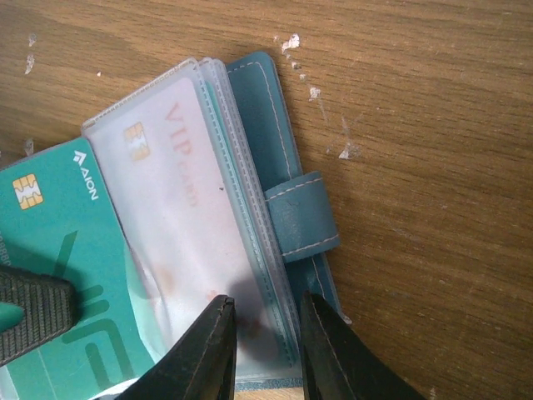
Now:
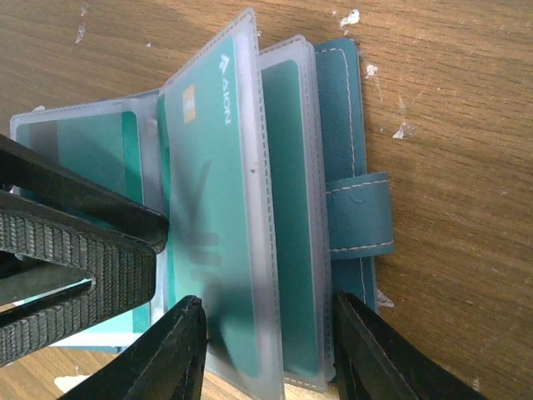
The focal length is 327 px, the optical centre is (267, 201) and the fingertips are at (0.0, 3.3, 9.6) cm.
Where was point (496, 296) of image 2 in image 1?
[445, 306]
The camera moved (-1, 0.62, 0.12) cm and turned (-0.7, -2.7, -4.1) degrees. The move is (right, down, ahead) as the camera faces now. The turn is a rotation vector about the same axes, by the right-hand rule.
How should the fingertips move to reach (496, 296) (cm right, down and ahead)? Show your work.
In image 1: (445, 306)
Lens distortion: small
Corrected for the turn = (445, 306) rotated by (0.7, 2.7, 4.1) degrees = (457, 318)
Disparity in x = 457 - 496 = -39 px
Pixels from centre = 457 - 267 = 190 px
Depth = (focal length * move right - pixels from centre * move ahead) / disparity = (327 * (-1) - 190 * 0.12) / (-39) = (-327 - 22.8) / (-39) = -349.8 / (-39) = 9.0 cm
Right of the camera = (x - centre x) * depth / focal length = (496 - 267) * 9.0 / 327 = 6.3 cm
Down from the camera = (y - centre y) * depth / focal length = (296 - 201) * 9.0 / 327 = 2.6 cm
From the fingertips = (right, down, depth) - fingertips = (6.3, 2.6, 9.0) - (0.0, 3.3, 9.6) = (6.3, -0.7, -0.6) cm
Between the fingers? no
